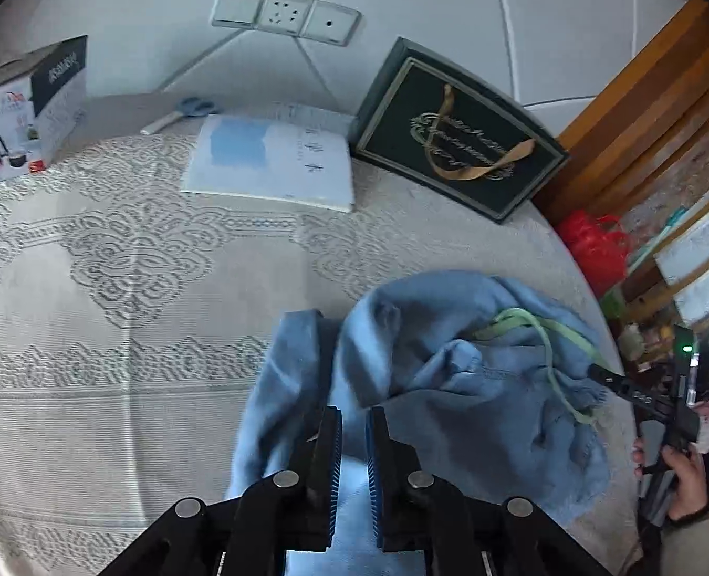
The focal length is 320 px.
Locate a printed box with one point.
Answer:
[6, 118]

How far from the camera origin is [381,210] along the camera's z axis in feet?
1.311

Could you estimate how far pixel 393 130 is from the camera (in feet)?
1.322

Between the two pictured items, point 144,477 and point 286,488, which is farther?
point 144,477

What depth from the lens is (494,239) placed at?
484 millimetres

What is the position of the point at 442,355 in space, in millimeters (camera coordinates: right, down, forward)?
(77, 58, 269)

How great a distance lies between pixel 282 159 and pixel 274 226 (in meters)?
0.102

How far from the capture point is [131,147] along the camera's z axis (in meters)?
0.304

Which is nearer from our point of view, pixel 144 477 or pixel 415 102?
pixel 144 477

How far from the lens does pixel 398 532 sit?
5.8 centimetres

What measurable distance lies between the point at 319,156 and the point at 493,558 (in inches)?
16.26

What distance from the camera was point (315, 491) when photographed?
0.069 meters

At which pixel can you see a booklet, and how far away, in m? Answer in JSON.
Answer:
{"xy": [268, 158], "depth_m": 0.354}

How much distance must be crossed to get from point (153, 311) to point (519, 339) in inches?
14.56

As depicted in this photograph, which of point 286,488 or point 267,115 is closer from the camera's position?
point 286,488

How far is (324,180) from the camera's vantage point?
37.0 centimetres

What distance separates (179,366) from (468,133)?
0.430 meters

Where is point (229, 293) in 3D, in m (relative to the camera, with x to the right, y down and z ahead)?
(-0.106, 0.003, 0.259)

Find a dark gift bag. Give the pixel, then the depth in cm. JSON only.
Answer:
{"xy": [458, 134], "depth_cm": 39.2}

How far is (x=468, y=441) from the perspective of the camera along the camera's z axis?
231 millimetres
